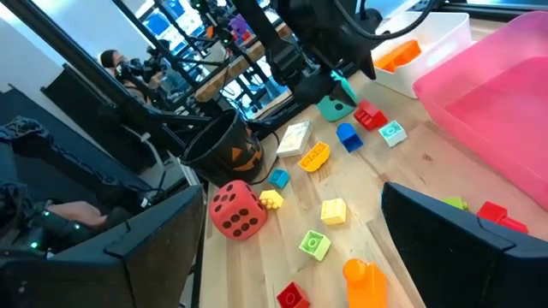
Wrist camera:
Question: To point my fingers straight at the orange block at (364, 275), up or down in my image?
A: down
B: up
Answer: A

Question: What's the distance from the claw tips to the red block at (370, 116)?
A: 87.9 centimetres
B: 44.7 centimetres
C: 22.7 centimetres
Answer: B

Question: Tell me whether the orange block at (364, 275) is left or right of the end effector.
A: left
B: right
Answer: B

Question: Along the line the hand is pointing, how far ahead of the fingertips does the orange block at (364, 275) lie?
A: 3.3 centimetres
B: 6.7 centimetres
C: 13.5 centimetres
D: 27.6 centimetres
Answer: C

